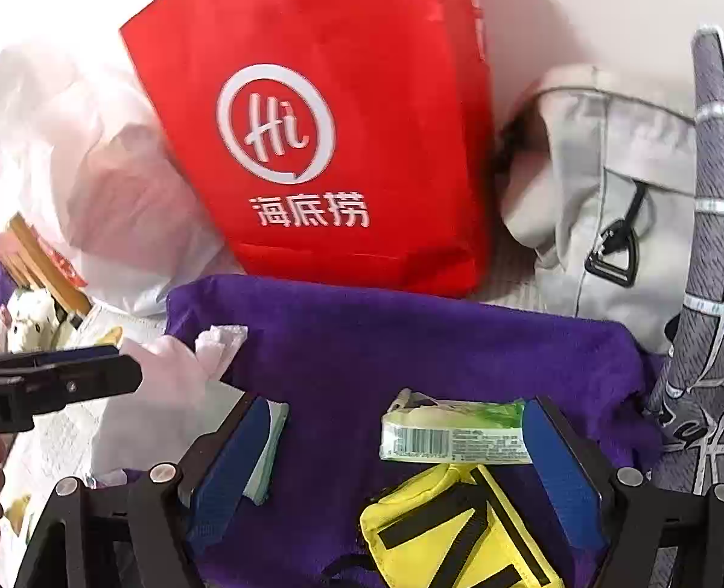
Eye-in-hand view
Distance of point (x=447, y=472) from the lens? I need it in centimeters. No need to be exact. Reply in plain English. From the viewpoint of this photo, point (x=447, y=472) is 16 cm away.
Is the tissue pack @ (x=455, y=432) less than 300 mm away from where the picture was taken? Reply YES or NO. YES
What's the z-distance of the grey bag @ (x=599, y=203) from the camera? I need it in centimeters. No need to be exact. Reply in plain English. Relative to the camera, the grey bag @ (x=599, y=203) sits at a depth of 18 cm.
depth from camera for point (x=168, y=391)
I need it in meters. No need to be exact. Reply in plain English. The distance from the camera to point (x=168, y=391) is 0.22 m.
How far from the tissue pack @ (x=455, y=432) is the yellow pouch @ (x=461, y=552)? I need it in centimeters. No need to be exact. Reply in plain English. The real-world distance between the yellow pouch @ (x=461, y=552) and the tissue pack @ (x=455, y=432) is approximately 7 cm.
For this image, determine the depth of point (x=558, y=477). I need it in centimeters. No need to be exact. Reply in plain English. The camera sees point (x=558, y=477) at a depth of 8 cm.
